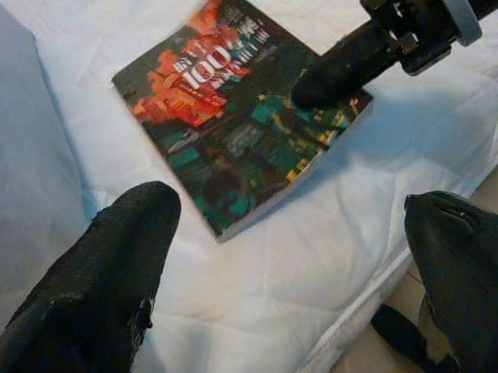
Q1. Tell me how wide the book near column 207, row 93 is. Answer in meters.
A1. It measures about 0.167 m.

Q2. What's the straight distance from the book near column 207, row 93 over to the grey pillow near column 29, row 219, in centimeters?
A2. Just about 19.7 cm.

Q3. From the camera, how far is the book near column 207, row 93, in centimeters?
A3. 33.0 cm.

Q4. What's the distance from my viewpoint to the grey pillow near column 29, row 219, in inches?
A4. The camera is 6.7 in from the grey pillow near column 29, row 219.

